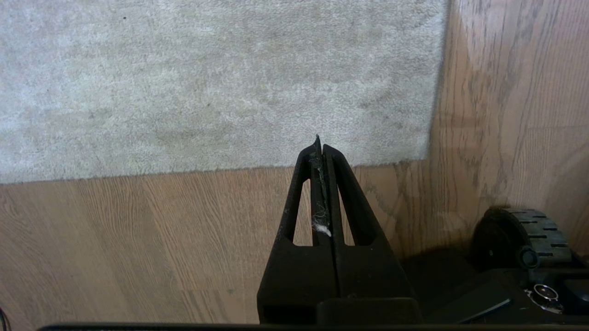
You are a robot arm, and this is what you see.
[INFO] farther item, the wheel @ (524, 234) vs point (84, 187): Point (84, 187)
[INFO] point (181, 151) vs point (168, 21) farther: Point (181, 151)
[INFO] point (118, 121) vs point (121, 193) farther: Point (121, 193)
